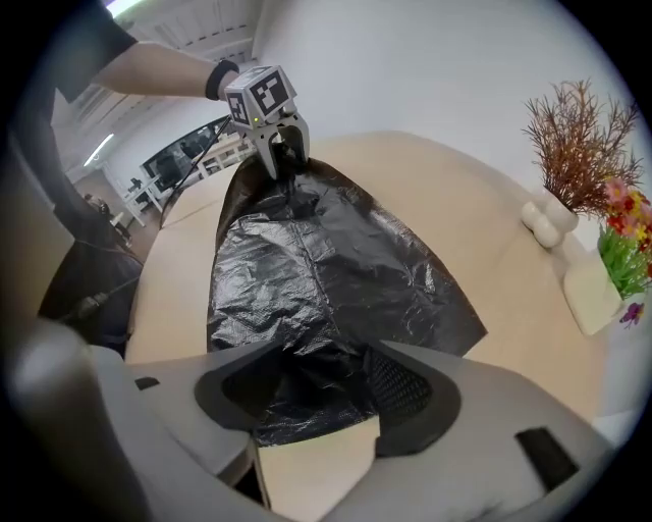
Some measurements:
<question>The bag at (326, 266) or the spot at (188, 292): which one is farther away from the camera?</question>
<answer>Farther: the spot at (188, 292)</answer>
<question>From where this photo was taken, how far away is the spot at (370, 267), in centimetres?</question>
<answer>Depth: 12.4 centimetres.</answer>
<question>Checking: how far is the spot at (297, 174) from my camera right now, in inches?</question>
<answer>About 10.5 inches from the camera.</answer>
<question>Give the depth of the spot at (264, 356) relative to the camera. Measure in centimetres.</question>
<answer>Looks like 6.9 centimetres.</answer>
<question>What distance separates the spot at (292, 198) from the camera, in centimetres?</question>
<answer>Its depth is about 17.2 centimetres.</answer>
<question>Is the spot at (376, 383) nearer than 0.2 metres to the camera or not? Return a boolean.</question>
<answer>true</answer>
